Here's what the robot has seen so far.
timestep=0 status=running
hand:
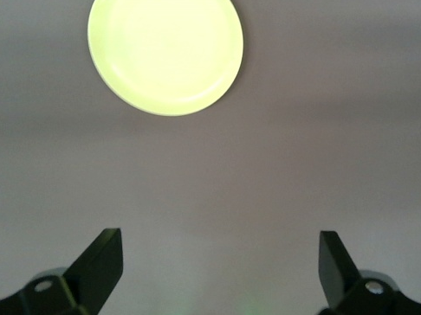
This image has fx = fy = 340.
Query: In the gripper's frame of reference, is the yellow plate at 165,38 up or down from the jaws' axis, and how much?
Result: 12.7 centimetres up
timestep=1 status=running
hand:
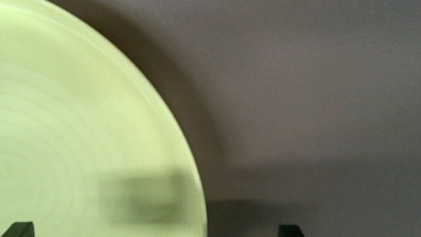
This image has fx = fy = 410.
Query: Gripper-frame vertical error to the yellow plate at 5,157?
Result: 2.7 centimetres up
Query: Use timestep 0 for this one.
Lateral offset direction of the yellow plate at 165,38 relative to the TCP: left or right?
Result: Left
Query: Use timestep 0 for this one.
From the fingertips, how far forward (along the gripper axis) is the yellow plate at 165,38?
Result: Approx. 26.5 centimetres
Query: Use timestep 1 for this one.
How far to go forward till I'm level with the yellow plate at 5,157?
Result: Approx. 1.5 centimetres
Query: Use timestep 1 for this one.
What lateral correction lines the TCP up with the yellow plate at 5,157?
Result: 6.7 centimetres left
